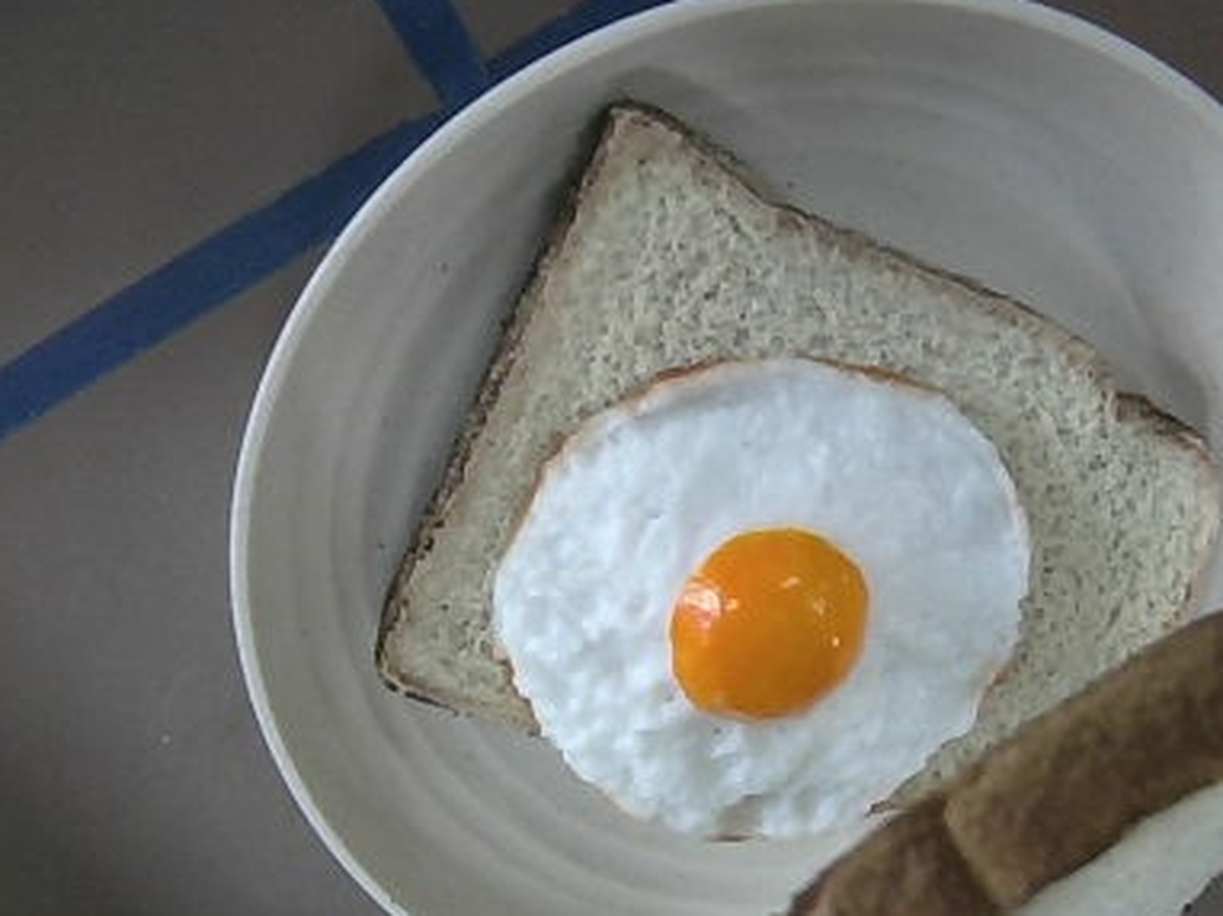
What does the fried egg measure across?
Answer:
about 9.1 centimeters
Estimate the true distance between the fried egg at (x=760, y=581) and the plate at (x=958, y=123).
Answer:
about 7.9 centimeters
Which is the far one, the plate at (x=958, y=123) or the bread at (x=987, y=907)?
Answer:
the plate
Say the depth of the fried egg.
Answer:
about 24.5 centimeters
